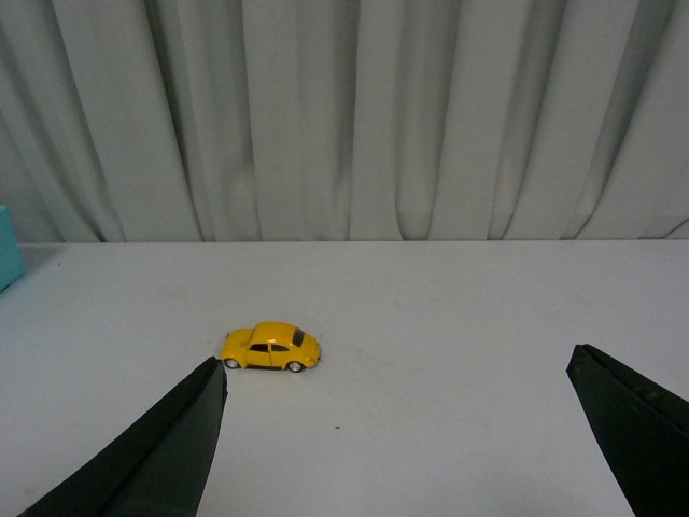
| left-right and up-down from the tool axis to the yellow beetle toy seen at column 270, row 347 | 0.08 metres left, 0.21 metres down. |
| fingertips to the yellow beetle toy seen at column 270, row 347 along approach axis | 0.24 metres. |
